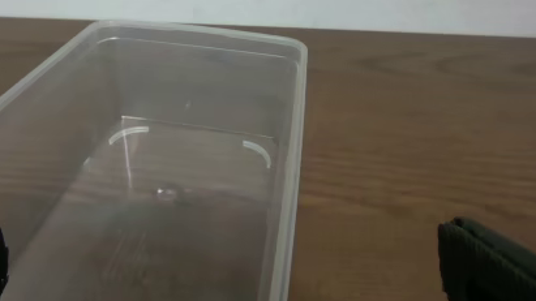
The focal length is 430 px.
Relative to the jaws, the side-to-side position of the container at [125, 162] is 96 millimetres to the left.
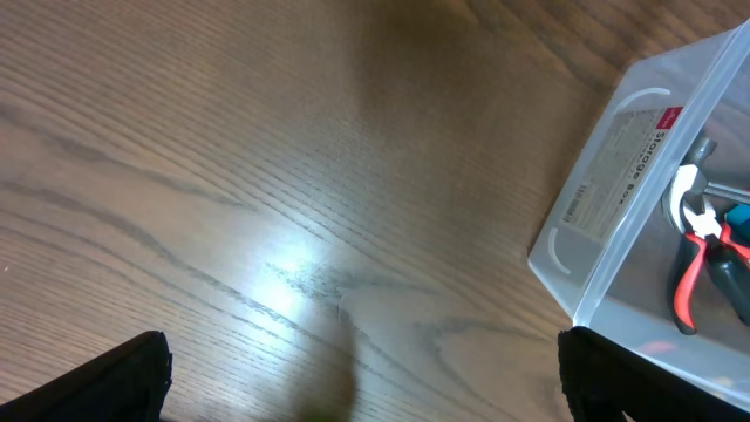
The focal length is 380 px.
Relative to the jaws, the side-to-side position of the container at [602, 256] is 114 millimetres to the right.
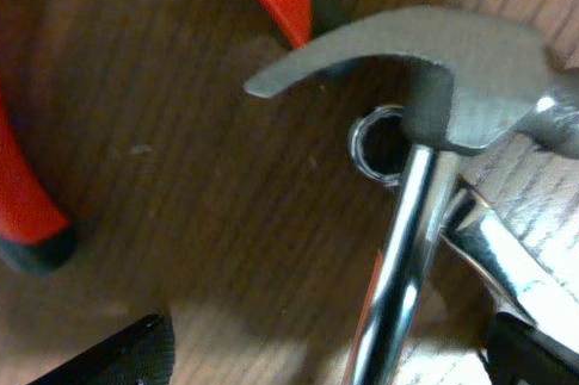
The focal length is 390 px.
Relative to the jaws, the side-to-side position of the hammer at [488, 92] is 27 millimetres to the right.
